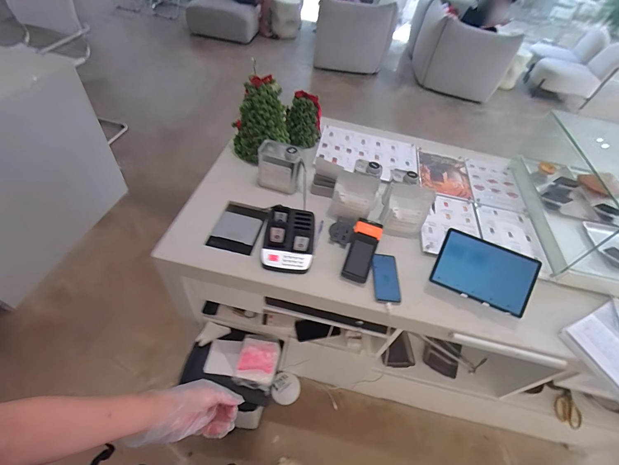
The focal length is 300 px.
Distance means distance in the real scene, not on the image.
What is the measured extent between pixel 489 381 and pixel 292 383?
0.800m

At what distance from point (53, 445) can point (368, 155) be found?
3.920 ft

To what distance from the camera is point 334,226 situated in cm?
98.3

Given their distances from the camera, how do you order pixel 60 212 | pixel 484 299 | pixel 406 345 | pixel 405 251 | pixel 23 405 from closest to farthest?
1. pixel 23 405
2. pixel 484 299
3. pixel 405 251
4. pixel 406 345
5. pixel 60 212

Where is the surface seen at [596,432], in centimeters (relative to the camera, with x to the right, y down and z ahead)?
(115.8, 80.6, 121.5)

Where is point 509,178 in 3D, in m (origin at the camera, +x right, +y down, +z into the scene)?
(0.829, -0.226, 1.245)

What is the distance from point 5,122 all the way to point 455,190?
184.3 cm

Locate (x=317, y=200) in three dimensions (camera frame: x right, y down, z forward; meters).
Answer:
(0.029, -0.118, 1.102)

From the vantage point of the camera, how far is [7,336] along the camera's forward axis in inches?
53.09

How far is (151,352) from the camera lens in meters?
1.507

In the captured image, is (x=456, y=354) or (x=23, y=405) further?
(x=456, y=354)

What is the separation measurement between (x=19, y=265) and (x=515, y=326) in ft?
6.763

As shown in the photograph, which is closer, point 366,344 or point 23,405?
point 23,405

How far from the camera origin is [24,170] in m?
1.381

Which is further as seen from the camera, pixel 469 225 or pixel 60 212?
pixel 60 212

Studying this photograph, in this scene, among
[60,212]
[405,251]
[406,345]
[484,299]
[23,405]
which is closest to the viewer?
[23,405]

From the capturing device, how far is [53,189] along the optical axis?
1.535 m

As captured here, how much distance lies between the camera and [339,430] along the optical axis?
131.1 cm

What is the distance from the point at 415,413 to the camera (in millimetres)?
1389

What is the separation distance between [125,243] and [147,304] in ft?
1.359

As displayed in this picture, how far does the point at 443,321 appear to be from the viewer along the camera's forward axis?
2.660 feet

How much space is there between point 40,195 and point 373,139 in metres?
1.628

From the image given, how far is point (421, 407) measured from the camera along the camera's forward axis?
141.3 centimetres
